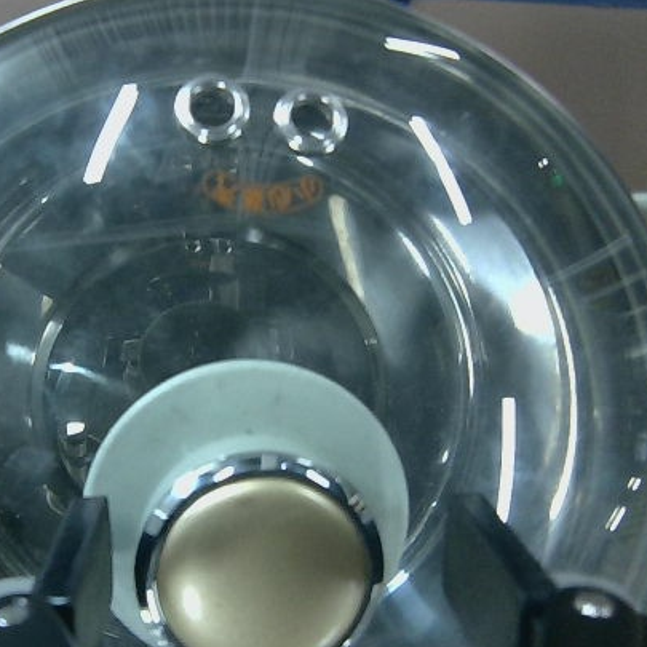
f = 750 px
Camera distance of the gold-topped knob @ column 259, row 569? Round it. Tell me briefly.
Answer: 13cm.
